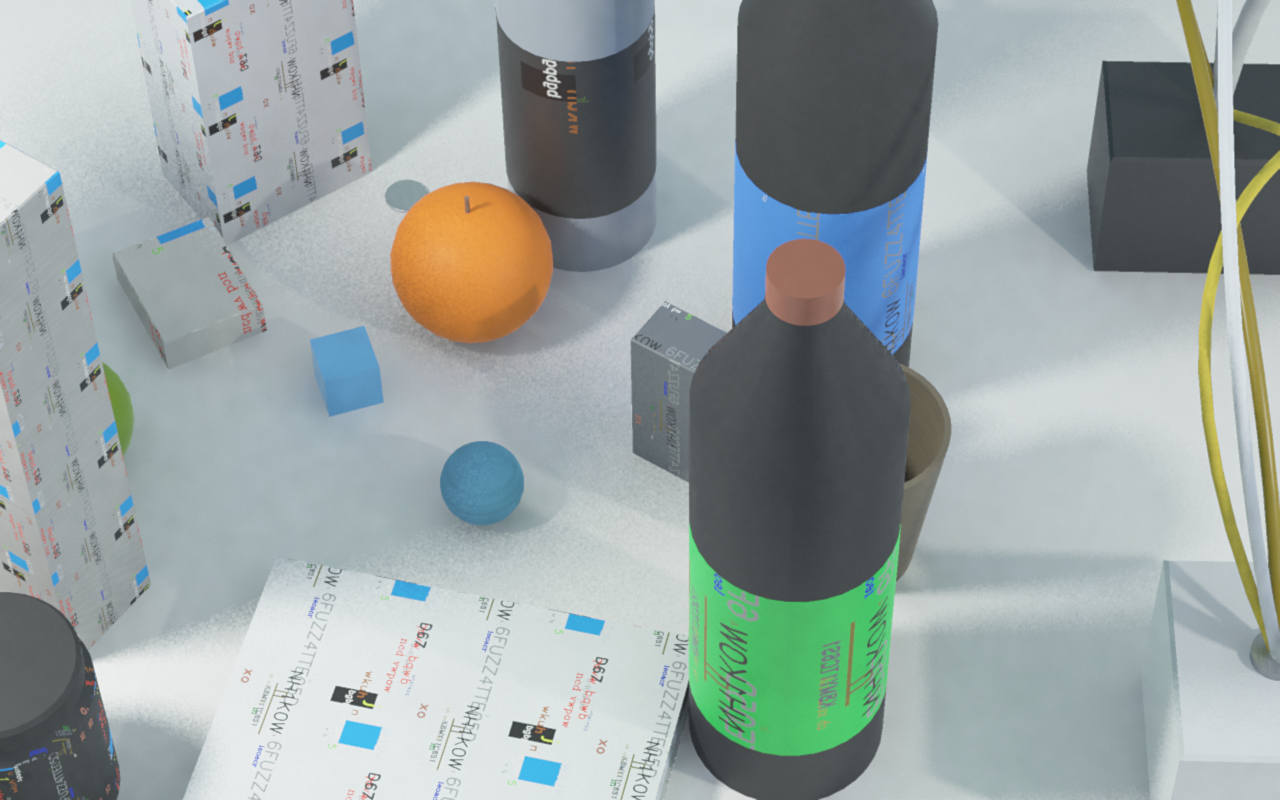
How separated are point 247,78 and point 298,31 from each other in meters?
0.034

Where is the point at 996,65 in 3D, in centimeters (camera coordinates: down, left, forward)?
(-17.8, -19.0, 171.7)

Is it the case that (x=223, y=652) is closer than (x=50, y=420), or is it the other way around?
(x=50, y=420)

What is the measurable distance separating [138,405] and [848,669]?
0.414 metres

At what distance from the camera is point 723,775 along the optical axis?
1432 mm

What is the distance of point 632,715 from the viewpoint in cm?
143.1

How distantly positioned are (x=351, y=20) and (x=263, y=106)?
0.199 feet

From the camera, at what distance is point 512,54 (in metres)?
1.528

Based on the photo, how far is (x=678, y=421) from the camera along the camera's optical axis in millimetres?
1511

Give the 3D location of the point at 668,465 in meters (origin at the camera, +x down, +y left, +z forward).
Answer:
(0.031, -0.014, 1.543)

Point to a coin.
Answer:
[404,195]

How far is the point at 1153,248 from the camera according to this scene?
5.275 ft

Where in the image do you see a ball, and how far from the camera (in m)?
(482, 483), 1.500 m

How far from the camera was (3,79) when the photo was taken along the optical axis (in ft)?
5.639

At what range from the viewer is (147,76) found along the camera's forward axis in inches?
63.49

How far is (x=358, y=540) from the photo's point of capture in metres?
1.524

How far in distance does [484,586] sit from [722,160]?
295mm

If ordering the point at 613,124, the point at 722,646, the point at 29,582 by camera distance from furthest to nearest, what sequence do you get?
1. the point at 613,124
2. the point at 29,582
3. the point at 722,646
